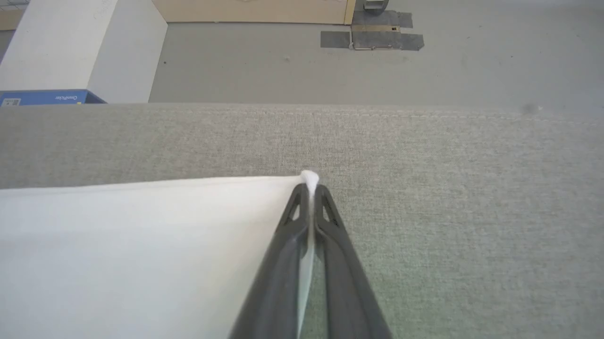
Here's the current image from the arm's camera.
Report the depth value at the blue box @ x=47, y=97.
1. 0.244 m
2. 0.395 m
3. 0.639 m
2
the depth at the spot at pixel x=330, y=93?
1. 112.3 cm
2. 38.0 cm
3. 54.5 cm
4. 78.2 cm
3
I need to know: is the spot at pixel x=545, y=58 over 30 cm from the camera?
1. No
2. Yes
2
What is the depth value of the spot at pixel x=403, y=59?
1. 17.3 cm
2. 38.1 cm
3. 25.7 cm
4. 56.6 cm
4
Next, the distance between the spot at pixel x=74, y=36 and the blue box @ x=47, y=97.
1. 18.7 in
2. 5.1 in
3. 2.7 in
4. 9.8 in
2
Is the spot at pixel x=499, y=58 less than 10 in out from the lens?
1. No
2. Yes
1
